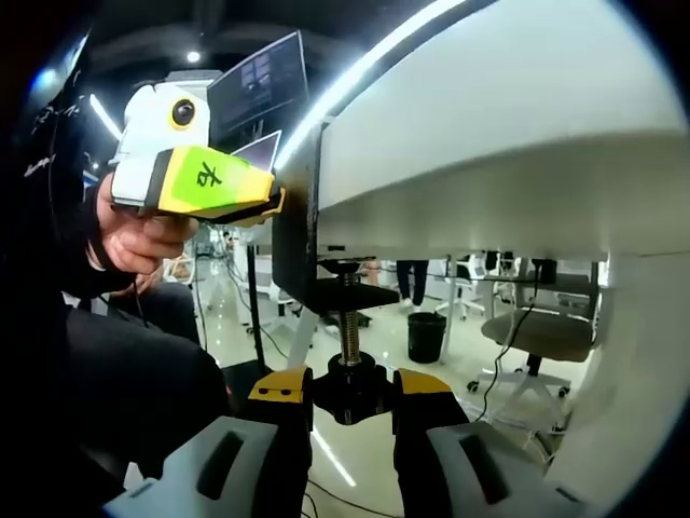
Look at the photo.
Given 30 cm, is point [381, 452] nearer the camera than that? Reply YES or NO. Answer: NO
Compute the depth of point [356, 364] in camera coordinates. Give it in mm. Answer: Roughly 89 mm.
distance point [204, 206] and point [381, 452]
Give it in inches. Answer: That's roughly 36.2 in.
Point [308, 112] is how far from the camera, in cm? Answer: It's 283.5 cm away.
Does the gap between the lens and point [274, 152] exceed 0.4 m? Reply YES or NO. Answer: YES
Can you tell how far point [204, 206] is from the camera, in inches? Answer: It's about 2.6 in away.
